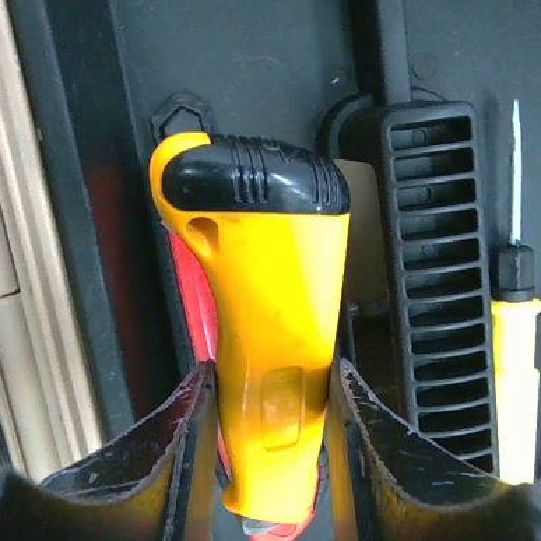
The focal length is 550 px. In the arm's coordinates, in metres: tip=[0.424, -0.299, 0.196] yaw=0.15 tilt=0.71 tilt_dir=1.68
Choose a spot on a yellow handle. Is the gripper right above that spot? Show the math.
Yellow handle: at (515, 320)
Spot straight below the gripper: (274, 374)
Gap right in the image ≈ 0.085 m
Gap up in the image ≈ 0.006 m
Image right, in the arm's axes = (cos(yaw), sin(yaw)) = (cos(0.15), sin(0.15)) = (0.989, 0.149)
Image up, in the arm's axes = (-sin(yaw), cos(yaw)) = (-0.149, 0.989)
Move = gap right × image right + gap up × image up = 0.085 × (0.989, 0.149) + 0.006 × (-0.149, 0.989) = (0.083, 0.019) m
New position = tip + move = (0.424, -0.299) + (0.083, 0.019) = (0.507, -0.280) m
Length of the move = √(0.083² + 0.019²) = 0.085 m
Lined up (within 0.02 m)? 0.085 ≥ 0.02, so no
